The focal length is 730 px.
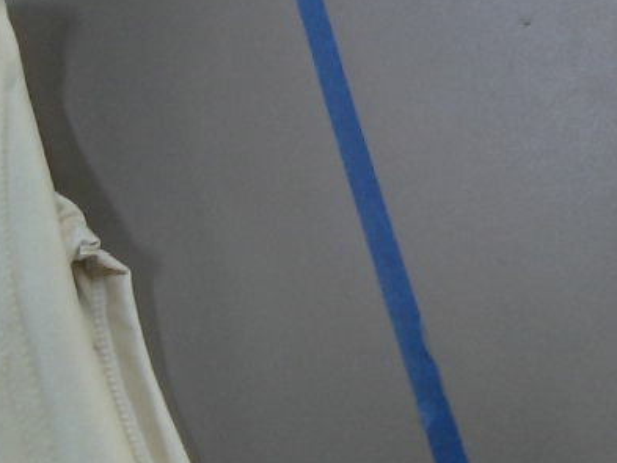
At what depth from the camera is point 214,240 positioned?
263mm

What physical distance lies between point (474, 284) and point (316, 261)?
5.5 cm

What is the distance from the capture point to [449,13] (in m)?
0.270

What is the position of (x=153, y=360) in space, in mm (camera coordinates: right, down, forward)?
(-53, 44, 255)

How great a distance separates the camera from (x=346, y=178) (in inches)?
10.18

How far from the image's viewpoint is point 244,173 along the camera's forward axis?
26.9 centimetres

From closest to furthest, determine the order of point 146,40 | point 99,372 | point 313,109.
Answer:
1. point 99,372
2. point 313,109
3. point 146,40

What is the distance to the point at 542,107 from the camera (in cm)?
25.0

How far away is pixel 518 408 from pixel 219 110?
6.04 inches

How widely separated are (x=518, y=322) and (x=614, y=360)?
0.031 m

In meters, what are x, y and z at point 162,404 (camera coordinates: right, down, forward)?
(-0.049, 0.058, 0.248)

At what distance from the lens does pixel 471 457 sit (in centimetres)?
21.9

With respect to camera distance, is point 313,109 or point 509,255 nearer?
point 509,255

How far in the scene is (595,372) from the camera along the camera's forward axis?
0.218 metres

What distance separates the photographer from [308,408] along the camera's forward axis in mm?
236

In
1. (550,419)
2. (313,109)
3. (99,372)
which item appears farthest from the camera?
(313,109)

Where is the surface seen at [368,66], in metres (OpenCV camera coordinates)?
(0.022, -0.061, 0.271)

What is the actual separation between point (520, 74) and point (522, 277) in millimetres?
75

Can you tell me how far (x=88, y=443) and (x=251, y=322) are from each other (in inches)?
2.53

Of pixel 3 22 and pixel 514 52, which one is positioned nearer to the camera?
pixel 514 52

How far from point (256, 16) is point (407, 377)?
0.152m

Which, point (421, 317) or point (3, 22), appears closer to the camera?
point (421, 317)

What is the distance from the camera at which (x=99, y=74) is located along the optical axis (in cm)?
29.9
